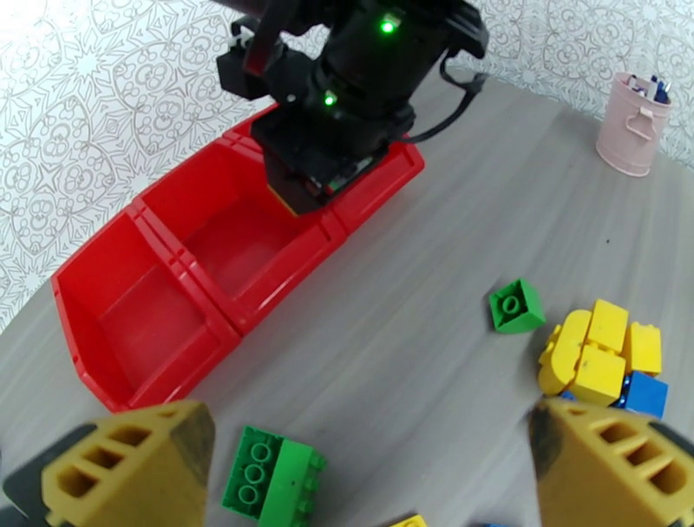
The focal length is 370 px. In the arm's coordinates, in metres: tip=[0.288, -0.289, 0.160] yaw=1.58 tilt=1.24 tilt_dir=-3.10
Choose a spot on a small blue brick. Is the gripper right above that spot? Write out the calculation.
Small blue brick: at (646, 392)
Spot straight below the gripper: (387, 485)
Offset right in the image ≈ 0.188 m
Offset up in the image ≈ 0.022 m
Image right, in the arm's axes = (cos(yaw), sin(yaw)) = (cos(1.58), sin(1.58)) = (-0.009, 1.000)
Image up, in the arm's axes = (-sin(yaw), cos(yaw)) = (-1.000, -0.009)
Move = offset right × image right + offset up × image up = 0.188 × (-0.009, 1.000) + 0.022 × (-1.000, -0.009) = (-0.024, 0.188) m
New position = tip + move = (0.288, -0.289) + (-0.024, 0.188) = (0.264, -0.101) m
Length of the move = √((-0.024)² + 0.188²) = 0.190 m
Lined up (within 0.02 m)? 0.190 ≥ 0.02, so no
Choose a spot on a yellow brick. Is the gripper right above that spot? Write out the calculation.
Yellow brick: at (642, 352)
Spot straight below the gripper: (387, 485)
Offset right in the image ≈ 0.196 m
Offset up in the image ≈ 0.054 m
Image right, in the arm's axes = (cos(yaw), sin(yaw)) = (cos(1.58), sin(1.58)) = (-0.009, 1.000)
Image up, in the arm's axes = (-sin(yaw), cos(yaw)) = (-1.000, -0.009)
Move = offset right × image right + offset up × image up = 0.196 × (-0.009, 1.000) + 0.054 × (-1.000, -0.009) = (-0.056, 0.196) m
New position = tip + move = (0.288, -0.289) + (-0.056, 0.196) = (0.232, -0.093) m
Length of the move = √((-0.056)² + 0.196²) = 0.204 m
Lined up (within 0.02 m)? 0.204 ≥ 0.02, so no
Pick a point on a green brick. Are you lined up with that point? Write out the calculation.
Green brick: at (516, 304)
Spot straight below the gripper: (387, 485)
Offset right in the image ≈ 0.104 m
Offset up in the image ≈ 0.120 m
Image right, in the arm's axes = (cos(yaw), sin(yaw)) = (cos(1.58), sin(1.58)) = (-0.009, 1.000)
Image up, in the arm's axes = (-sin(yaw), cos(yaw)) = (-1.000, -0.009)
Move = offset right × image right + offset up × image up = 0.104 × (-0.009, 1.000) + 0.120 × (-1.000, -0.009) = (-0.121, 0.103) m
New position = tip + move = (0.288, -0.289) + (-0.121, 0.103) = (0.167, -0.186) m
Length of the move = √((-0.121)² + 0.103²) = 0.159 m
Lined up (within 0.02 m)? 0.159 ≥ 0.02, so no
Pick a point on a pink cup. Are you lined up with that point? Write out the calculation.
Pink cup: at (634, 121)
Spot straight below the gripper: (387, 485)
Offset right in the image ≈ 0.325 m
Offset up in the image ≈ 0.305 m
Image right, in the arm's axes = (cos(yaw), sin(yaw)) = (cos(1.58), sin(1.58)) = (-0.009, 1.000)
Image up, in the arm's axes = (-sin(yaw), cos(yaw)) = (-1.000, -0.009)
Move = offset right × image right + offset up × image up = 0.325 × (-0.009, 1.000) + 0.305 × (-1.000, -0.009) = (-0.308, 0.322) m
New position = tip + move = (0.288, -0.289) + (-0.308, 0.322) = (-0.020, 0.033) m
Length of the move = √((-0.308)² + 0.322²) = 0.446 m
Lined up (within 0.02 m)? 0.446 ≥ 0.02, so no
